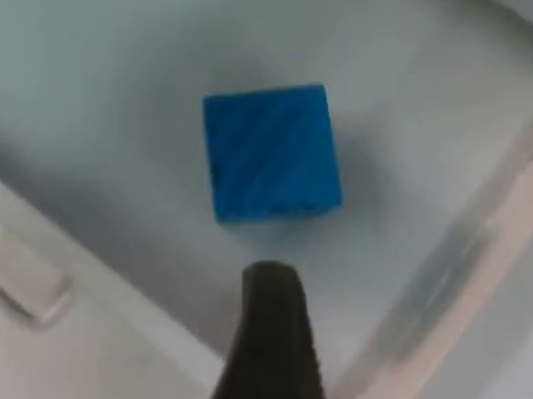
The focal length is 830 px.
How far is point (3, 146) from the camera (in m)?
0.39
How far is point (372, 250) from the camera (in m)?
0.38
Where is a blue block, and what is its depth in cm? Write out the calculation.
Location: (272, 156)
Edges: (265, 91), (279, 217)
Size in pixels = sqrt((279 - 265)**2 + (217 - 91)**2) = 127 px
Real size ~ 5.0 cm
Depth = focal length * real size / size in pixels = 830 * 5.0 / 127 = 32.7 cm
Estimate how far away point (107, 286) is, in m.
0.32
